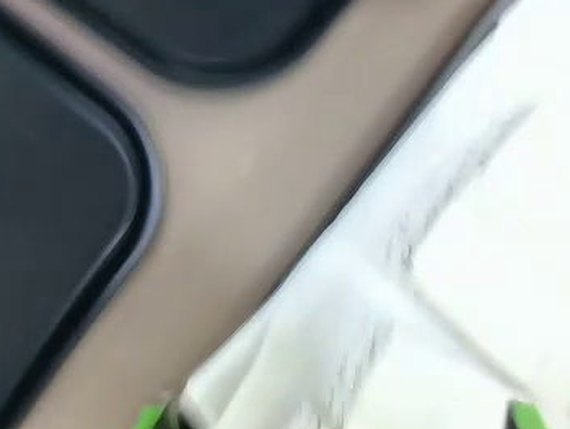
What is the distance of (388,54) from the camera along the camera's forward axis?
219mm

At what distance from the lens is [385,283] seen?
209mm

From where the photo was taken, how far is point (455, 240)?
0.21 metres

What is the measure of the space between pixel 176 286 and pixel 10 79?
97 mm

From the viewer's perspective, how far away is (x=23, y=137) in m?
0.19

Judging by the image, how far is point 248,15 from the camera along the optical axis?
0.20m

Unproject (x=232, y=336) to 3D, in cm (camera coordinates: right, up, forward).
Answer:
(-1.9, -4.4, 21.1)

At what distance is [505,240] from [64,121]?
0.545 ft

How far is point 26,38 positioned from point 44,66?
1.4cm

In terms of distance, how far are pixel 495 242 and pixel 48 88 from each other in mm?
173

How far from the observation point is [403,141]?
21.4 cm

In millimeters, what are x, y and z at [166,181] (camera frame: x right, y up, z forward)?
(-42, 12, 208)

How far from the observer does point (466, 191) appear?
0.21 metres

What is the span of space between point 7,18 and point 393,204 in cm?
16.1

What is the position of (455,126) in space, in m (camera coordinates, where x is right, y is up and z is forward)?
(0.063, 0.034, 0.216)

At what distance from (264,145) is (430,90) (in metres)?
0.07

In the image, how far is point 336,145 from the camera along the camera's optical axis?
21.3 cm

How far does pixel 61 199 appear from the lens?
7.68 inches
